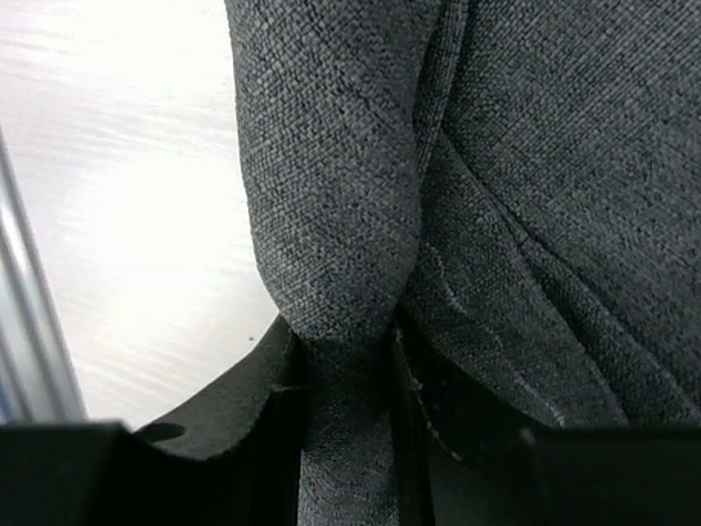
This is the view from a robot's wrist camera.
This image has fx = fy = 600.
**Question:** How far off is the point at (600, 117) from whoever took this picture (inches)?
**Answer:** Looks like 4.3 in.

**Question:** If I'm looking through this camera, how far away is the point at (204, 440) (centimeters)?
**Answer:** About 7.3 cm.

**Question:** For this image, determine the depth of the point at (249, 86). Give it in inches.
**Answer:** That's 4.2 in.

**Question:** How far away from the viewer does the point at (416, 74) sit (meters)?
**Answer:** 0.110 m.

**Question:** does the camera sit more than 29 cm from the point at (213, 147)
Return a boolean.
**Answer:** False

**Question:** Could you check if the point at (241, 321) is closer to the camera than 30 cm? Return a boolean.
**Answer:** True

